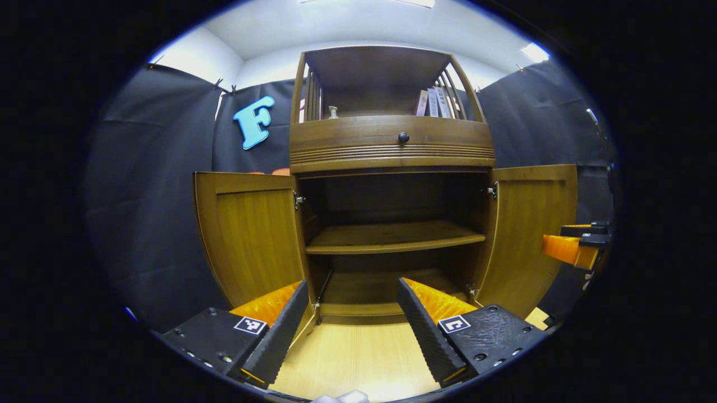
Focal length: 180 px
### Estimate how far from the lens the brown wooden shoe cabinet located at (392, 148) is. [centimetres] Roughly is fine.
39 cm

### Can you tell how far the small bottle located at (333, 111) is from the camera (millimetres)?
660 mm

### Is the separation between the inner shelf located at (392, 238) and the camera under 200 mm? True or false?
false

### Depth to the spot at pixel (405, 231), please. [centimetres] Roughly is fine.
57 cm

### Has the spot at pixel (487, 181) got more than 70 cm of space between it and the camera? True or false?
false

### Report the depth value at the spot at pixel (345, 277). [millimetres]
758 mm

